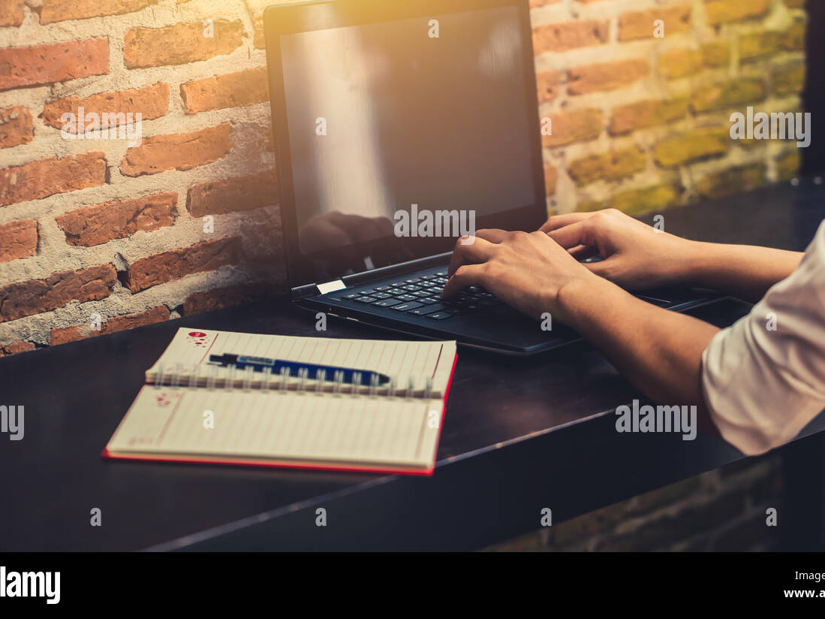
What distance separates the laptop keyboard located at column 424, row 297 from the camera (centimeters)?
111.1 cm
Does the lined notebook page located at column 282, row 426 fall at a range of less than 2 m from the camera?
Yes
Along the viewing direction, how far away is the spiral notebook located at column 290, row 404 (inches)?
36.0 in
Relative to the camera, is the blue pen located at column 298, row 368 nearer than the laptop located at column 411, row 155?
Yes
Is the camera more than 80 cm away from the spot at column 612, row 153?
Yes
